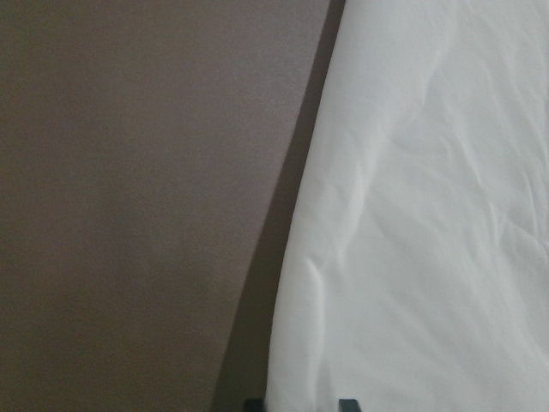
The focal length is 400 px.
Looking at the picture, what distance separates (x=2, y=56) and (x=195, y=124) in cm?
6.6

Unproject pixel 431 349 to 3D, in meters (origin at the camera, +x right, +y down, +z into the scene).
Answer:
(0.081, 0.073, 0.206)

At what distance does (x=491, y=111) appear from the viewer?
0.862 feet

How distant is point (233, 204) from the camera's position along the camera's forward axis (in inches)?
6.41

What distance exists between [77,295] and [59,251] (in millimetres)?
16

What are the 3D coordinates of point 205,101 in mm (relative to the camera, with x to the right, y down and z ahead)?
(-28, -43, 162)

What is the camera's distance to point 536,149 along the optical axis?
0.947 ft

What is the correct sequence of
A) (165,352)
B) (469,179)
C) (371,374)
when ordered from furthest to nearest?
(469,179) > (371,374) > (165,352)

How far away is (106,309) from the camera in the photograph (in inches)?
5.27

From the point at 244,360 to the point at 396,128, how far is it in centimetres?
13.9

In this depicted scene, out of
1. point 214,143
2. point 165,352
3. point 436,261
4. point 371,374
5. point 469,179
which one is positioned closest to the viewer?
point 165,352

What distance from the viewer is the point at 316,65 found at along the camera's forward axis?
195 millimetres

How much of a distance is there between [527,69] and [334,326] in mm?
256

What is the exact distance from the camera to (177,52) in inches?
6.25

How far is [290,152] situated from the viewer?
18.1 cm

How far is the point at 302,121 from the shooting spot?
0.612 ft

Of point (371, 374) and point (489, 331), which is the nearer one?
point (371, 374)

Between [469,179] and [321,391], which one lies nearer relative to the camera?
[321,391]

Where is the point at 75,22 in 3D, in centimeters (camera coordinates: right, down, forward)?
(-7.0, -6.6, 14.0)

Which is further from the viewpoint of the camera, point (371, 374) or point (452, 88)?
point (452, 88)

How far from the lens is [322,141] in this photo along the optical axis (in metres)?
0.187

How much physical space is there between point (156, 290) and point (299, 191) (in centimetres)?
7.4

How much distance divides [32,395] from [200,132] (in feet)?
0.344
